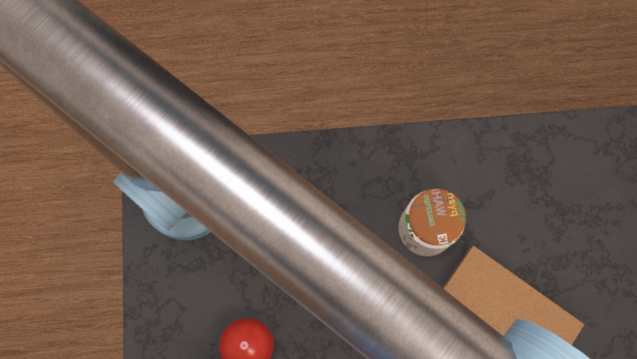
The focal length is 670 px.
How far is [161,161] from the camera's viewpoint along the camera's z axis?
45.2 cm

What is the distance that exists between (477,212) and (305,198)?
57.4cm

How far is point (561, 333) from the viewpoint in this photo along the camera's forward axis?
90.4 centimetres

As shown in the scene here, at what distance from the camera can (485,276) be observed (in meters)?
0.923

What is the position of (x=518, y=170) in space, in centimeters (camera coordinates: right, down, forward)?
(29.7, -1.3, 98.7)

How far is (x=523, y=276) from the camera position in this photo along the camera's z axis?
95.0 centimetres

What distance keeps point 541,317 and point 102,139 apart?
2.191ft

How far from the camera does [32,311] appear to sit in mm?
1724

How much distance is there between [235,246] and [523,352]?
205 mm

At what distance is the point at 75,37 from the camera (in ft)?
1.512

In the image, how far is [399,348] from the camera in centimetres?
43.4

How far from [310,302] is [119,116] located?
0.181 m

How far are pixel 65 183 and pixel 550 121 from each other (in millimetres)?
1311

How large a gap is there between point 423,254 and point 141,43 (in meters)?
1.265

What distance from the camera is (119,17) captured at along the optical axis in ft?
6.315

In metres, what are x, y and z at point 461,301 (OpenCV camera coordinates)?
(0.196, 0.167, 0.914)

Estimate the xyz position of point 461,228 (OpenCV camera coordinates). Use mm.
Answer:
(184, 63, 863)

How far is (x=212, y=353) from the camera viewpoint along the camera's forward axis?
3.027 ft
